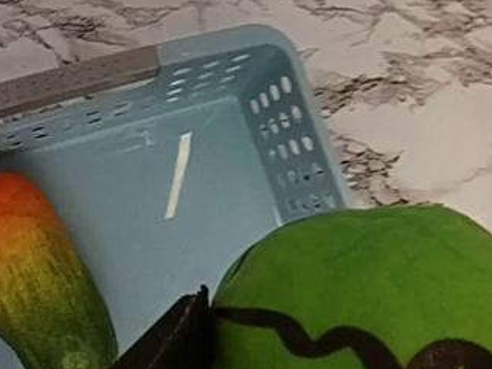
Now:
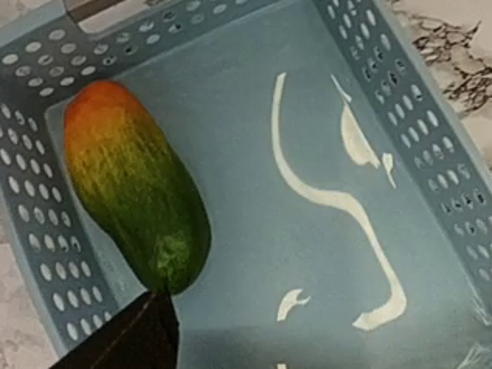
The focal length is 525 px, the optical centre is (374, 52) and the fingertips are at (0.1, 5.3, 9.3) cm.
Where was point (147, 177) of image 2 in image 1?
[61, 305]
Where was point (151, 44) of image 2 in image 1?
[64, 132]
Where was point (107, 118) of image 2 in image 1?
[17, 231]
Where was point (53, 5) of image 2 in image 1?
out of view
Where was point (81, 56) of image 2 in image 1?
out of view
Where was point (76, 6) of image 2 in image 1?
out of view
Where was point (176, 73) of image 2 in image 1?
[87, 164]
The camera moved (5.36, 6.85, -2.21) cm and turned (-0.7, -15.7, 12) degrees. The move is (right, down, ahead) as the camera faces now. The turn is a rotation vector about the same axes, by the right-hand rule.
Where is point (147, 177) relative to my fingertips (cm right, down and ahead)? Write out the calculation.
Match in image 1: (61, 305)
Lens distortion: too large to triangulate
Depth ~ 23.6 cm
Right of the camera ~ -11.2 cm
Down from the camera ~ 6.1 cm
From the fingertips = (right, down, depth) - fingertips = (-11.2, 6.1, 23.6) - (0.1, 5.3, 9.3) = (-11.3, 0.8, 14.3) cm
Is that point where the fingertips would close? no
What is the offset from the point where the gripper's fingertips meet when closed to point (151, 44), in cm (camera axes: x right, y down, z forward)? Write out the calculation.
Match in image 1: (64, 132)
Lens distortion: too large to triangulate
Depth ~ 29.3 cm
Right of the camera ~ -13.3 cm
Down from the camera ~ -0.5 cm
From the fingertips = (right, down, depth) - fingertips = (-13.3, -0.5, 29.3) - (0.1, 5.3, 9.3) = (-13.4, -5.8, 20.0) cm
Is that point where the fingertips would close? no
